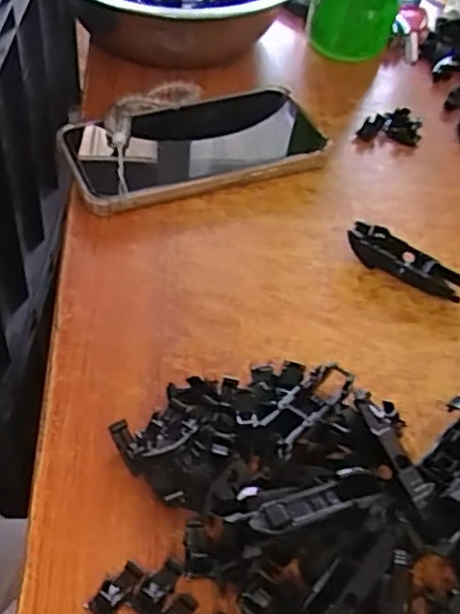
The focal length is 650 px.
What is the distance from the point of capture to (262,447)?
0.965ft

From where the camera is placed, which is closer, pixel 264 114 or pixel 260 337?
pixel 260 337

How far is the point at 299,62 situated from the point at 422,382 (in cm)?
32.1

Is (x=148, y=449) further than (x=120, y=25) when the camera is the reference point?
No

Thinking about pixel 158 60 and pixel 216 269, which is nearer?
pixel 216 269

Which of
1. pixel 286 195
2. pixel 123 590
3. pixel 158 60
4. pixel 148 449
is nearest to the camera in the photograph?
pixel 123 590

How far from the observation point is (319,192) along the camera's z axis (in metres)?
0.442

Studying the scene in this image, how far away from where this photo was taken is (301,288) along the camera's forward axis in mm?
385

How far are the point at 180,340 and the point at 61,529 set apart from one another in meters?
0.121

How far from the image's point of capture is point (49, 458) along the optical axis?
0.958 ft

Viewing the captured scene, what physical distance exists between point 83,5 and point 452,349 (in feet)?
1.104

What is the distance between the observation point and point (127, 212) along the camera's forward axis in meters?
0.406

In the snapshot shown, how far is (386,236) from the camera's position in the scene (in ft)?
1.317

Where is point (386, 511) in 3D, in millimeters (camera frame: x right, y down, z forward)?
(64, 83, 263)

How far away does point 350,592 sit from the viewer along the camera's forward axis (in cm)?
24.1

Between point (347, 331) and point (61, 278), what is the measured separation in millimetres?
162

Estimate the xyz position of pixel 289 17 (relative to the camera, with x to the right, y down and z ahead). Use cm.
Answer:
(4.5, -22.8, 56.8)

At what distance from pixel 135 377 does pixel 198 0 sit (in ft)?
0.989

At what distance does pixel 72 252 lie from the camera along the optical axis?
0.378 meters

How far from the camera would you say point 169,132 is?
52.0 centimetres

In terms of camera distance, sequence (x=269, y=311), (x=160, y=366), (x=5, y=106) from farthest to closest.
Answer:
(x=5, y=106) > (x=269, y=311) > (x=160, y=366)

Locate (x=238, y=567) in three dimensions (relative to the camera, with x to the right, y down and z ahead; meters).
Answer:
(0.004, 0.106, 0.257)

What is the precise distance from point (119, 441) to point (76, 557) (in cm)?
5.7
